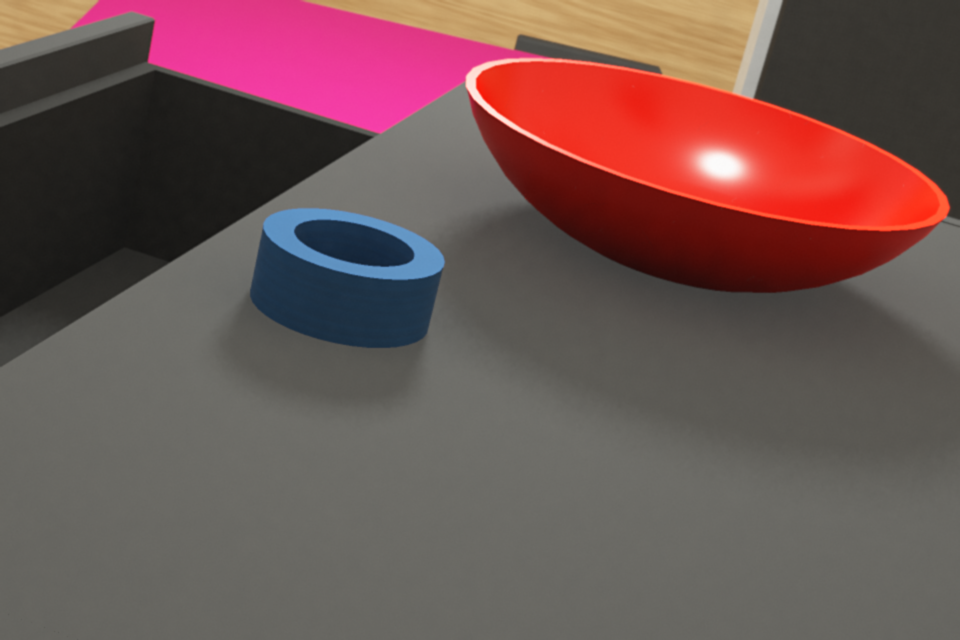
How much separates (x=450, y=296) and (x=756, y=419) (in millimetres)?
93

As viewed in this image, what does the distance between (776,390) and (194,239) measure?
0.36 m

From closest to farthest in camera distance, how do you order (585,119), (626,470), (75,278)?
(626,470) < (585,119) < (75,278)

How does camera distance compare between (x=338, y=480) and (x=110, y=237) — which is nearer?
(x=338, y=480)

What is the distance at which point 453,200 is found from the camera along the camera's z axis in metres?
0.58

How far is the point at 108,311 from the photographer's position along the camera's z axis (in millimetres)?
430

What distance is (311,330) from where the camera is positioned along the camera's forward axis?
444 millimetres

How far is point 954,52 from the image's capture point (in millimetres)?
3166

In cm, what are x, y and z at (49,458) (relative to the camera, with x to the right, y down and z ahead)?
(-8.6, 2.8, 35.5)

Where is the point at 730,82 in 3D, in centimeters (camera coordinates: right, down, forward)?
(48.0, -45.5, 339.3)

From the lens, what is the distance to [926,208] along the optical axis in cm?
57.4

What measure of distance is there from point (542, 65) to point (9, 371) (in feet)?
0.94

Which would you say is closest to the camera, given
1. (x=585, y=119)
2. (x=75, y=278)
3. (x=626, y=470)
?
(x=626, y=470)

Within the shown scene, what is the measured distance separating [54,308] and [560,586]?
1.329ft

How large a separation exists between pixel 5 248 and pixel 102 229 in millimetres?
88

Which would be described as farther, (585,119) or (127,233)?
(127,233)

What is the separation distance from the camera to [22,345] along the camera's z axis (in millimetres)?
671

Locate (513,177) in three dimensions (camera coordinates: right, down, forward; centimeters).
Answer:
(1.0, -4.4, 54.8)

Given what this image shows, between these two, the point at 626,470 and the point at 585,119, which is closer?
the point at 626,470

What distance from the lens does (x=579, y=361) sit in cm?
47.3

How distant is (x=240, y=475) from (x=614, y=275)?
207 millimetres

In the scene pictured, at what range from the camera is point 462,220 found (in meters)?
0.56

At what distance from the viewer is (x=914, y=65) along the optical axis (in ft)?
10.41
